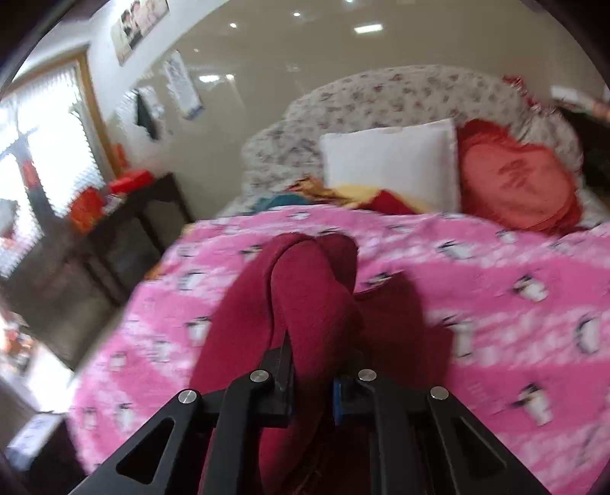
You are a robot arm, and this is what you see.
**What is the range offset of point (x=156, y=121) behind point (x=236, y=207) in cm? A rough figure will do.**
29 cm

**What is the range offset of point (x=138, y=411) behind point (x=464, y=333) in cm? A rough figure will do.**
4 cm

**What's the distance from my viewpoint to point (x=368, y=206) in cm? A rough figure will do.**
52 cm

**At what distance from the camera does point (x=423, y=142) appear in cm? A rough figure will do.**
50 cm

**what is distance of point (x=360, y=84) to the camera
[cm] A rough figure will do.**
57 cm

